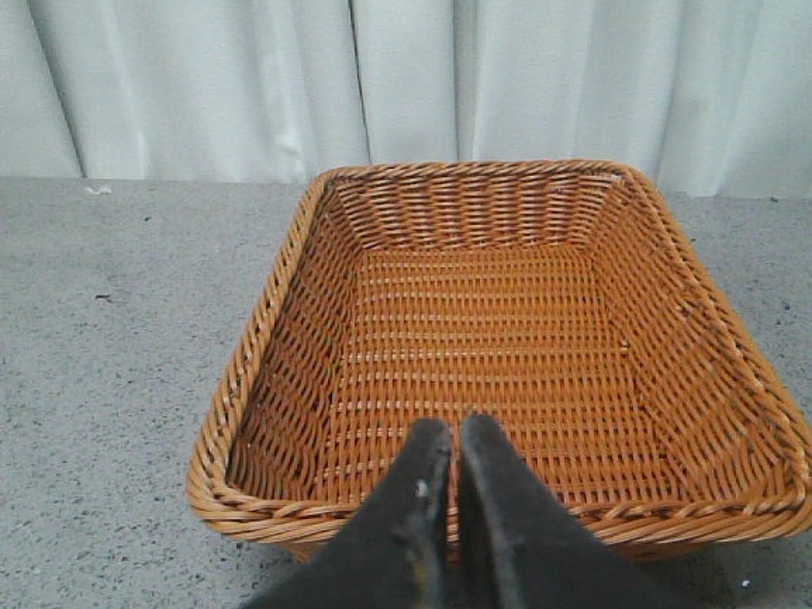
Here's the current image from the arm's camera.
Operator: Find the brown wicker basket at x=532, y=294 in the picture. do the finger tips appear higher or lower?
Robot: lower
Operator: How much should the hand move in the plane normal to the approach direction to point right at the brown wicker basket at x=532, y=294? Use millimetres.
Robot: right: 60 mm, then down: 86 mm
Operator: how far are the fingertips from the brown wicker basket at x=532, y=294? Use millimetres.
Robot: 355 mm
